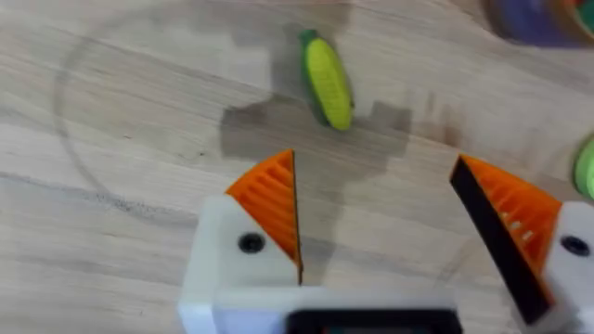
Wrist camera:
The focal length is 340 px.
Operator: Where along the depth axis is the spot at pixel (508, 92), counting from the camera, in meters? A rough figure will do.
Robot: 0.35 meters
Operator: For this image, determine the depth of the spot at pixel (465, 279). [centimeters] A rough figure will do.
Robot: 39 centimeters
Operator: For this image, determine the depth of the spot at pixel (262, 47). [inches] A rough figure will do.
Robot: 12 inches
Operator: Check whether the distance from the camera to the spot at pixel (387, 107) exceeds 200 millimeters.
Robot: yes
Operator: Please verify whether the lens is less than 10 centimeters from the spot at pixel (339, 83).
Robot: no
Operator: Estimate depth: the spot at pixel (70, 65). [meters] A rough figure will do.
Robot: 0.29 meters
